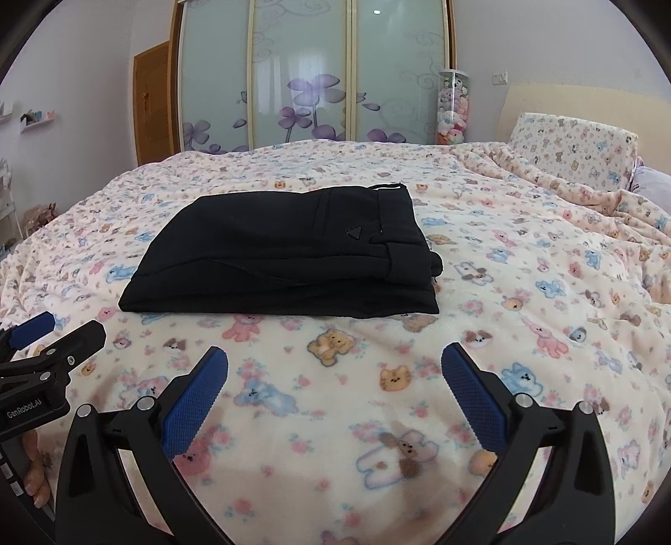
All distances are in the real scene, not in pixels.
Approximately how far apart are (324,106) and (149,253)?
82.44 inches

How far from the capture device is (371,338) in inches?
7.38

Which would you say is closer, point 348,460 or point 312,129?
point 348,460

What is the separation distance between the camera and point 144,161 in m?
2.434

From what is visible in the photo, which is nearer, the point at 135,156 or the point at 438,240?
the point at 438,240

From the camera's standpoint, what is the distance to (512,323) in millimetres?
175

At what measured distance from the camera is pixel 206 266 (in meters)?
0.205

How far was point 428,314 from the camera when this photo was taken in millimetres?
200

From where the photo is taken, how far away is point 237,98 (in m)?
1.752

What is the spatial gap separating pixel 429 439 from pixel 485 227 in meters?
0.355

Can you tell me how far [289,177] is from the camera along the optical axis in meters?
0.601

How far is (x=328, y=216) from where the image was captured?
292 millimetres

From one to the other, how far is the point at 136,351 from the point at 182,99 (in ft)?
8.498

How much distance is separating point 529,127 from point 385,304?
117.4cm

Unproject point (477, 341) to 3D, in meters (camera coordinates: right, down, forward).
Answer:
(0.107, 0.051, 0.168)

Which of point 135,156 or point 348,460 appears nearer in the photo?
point 348,460

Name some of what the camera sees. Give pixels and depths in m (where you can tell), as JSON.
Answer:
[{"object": "matching pillow", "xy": [574, 146]}, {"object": "sliding wardrobe", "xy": [310, 71], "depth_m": 1.654}]

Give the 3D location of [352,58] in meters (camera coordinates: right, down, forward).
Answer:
(0.145, -1.767, 1.590)
